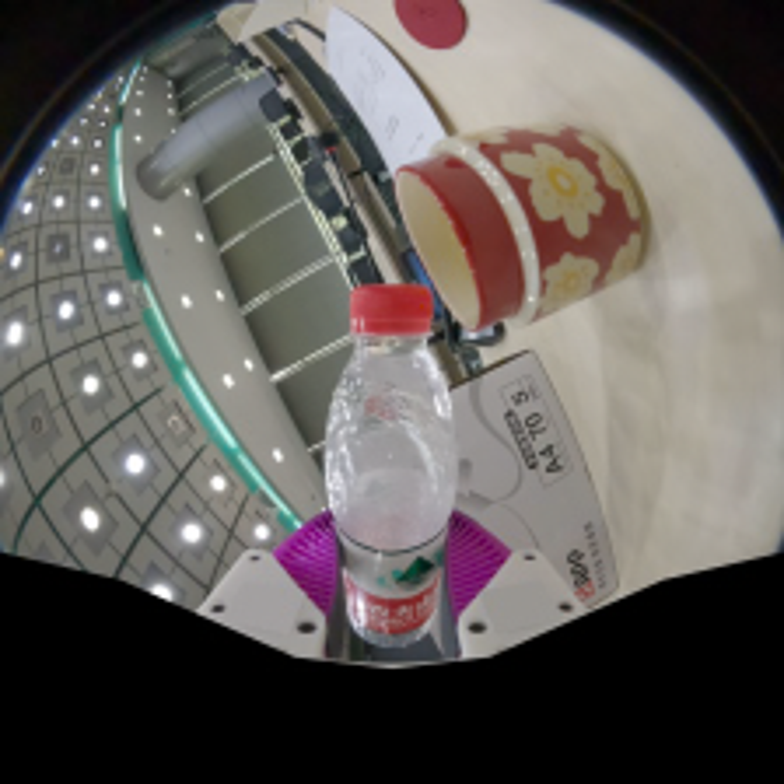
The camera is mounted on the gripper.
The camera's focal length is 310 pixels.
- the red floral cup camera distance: 8 cm.
